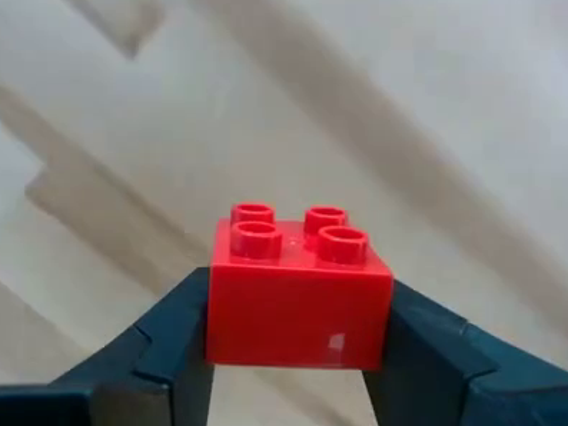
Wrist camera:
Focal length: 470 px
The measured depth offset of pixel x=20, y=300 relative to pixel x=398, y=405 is seven centimetres.
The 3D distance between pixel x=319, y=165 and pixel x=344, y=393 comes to eight centimetres.
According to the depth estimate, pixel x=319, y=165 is fifteen centimetres from the camera.
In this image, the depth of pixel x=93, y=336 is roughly sixteen centimetres.
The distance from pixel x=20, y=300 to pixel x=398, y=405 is thirteen centimetres.
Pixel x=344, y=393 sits seventeen centimetres from the camera.
